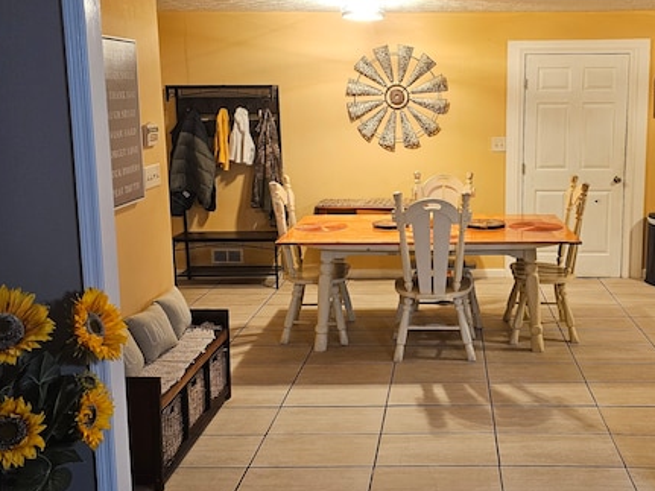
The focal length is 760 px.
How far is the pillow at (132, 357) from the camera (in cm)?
294.1
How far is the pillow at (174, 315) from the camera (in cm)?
354.9
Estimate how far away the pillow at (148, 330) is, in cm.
321.7
